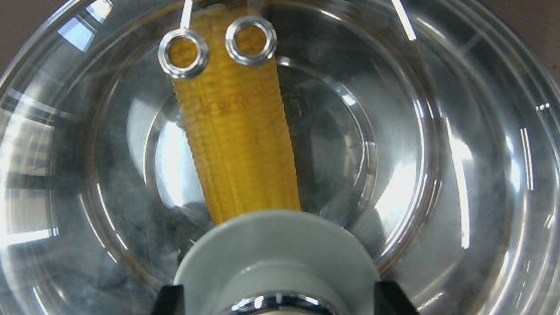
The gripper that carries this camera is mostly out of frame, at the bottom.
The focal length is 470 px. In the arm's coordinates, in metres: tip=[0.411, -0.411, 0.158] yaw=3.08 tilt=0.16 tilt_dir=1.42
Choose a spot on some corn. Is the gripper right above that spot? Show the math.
Corn: pixel (231, 105)
Spot straight below the gripper: (278, 304)
Offset right in the picture ≈ -0.018 m
Offset up in the picture ≈ 0.057 m
Picture right, in the arm's axes = (cos(yaw), sin(yaw)) = (cos(3.08), sin(3.08)) = (-0.998, 0.062)
Picture up, in the arm's axes = (-sin(yaw), cos(yaw)) = (-0.062, -0.998)
Move = offset right × picture right + offset up × picture up = -0.018 × (-0.998, 0.062) + 0.057 × (-0.062, -0.998) = (0.014, -0.058) m
New position = tip + move = (0.411, -0.411) + (0.014, -0.058) = (0.425, -0.469) m
Distance to move = √(0.014² + (-0.058)²) = 0.060 m
Lined up (within 0.02 m)? 0.060 ≥ 0.02, so no
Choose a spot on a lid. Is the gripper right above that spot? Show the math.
Lid: pixel (423, 117)
Spot straight below the gripper: (278, 304)
Offset right in the picture ≈ 0.077 m
Offset up in the picture ≈ 0.044 m
Picture right, in the arm's axes = (cos(yaw), sin(yaw)) = (cos(3.08), sin(3.08)) = (-0.998, 0.062)
Picture up, in the arm's axes = (-sin(yaw), cos(yaw)) = (-0.062, -0.998)
Move = offset right × picture right + offset up × picture up = 0.077 × (-0.998, 0.062) + 0.044 × (-0.062, -0.998) = (-0.080, -0.039) m
New position = tip + move = (0.411, -0.411) + (-0.080, -0.039) = (0.331, -0.450) m
Distance to move = √((-0.080)² + (-0.039)²) = 0.089 m
Lined up (within 0.02 m)? 0.089 ≥ 0.02, so no
